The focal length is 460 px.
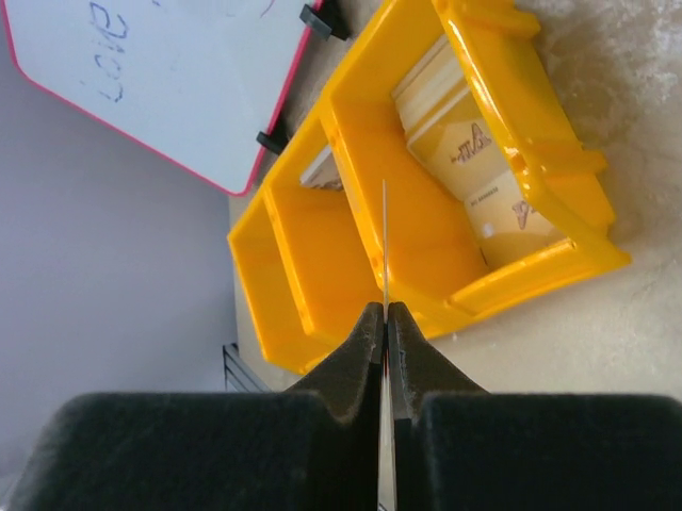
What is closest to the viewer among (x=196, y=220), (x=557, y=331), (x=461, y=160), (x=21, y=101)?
(x=557, y=331)

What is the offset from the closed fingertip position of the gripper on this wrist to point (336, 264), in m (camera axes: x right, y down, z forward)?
(-0.018, -0.010, 0.258)

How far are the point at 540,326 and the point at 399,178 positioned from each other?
5.27 inches

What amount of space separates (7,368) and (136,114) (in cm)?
39.8

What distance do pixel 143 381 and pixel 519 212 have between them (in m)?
0.694

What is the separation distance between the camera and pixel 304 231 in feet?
1.333

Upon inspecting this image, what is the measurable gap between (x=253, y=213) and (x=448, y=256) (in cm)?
21.5

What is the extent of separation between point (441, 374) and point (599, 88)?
8.63 inches

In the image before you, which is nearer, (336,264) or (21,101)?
(336,264)

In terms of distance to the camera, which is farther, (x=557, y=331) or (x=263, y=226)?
(x=263, y=226)

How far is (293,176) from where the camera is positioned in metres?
0.400

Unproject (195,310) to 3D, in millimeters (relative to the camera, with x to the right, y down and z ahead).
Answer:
(-237, 91, 791)

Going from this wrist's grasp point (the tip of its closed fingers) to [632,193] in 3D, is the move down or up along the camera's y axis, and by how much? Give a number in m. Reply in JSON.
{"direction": "up", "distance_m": 0.050}

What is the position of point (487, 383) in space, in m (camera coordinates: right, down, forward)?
(0.108, 0.095, 0.330)

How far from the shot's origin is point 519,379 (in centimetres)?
30.4

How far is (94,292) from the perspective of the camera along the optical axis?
0.706 m

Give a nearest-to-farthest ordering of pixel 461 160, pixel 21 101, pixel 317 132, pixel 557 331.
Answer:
pixel 557 331
pixel 461 160
pixel 317 132
pixel 21 101

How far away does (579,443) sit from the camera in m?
0.030

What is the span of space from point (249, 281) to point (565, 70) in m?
0.356

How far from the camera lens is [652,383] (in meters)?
0.228

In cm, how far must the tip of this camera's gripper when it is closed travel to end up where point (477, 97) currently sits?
11.8

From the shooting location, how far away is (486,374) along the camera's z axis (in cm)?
32.9

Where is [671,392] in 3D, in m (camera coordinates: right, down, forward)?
(0.172, 0.071, 0.220)

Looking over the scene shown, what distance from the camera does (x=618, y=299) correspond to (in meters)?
0.238

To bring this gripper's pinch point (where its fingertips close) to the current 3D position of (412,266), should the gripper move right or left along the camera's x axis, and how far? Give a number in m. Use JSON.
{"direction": "right", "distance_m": 0.030}

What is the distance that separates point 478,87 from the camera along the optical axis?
206mm

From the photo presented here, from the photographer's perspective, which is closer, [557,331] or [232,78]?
[557,331]
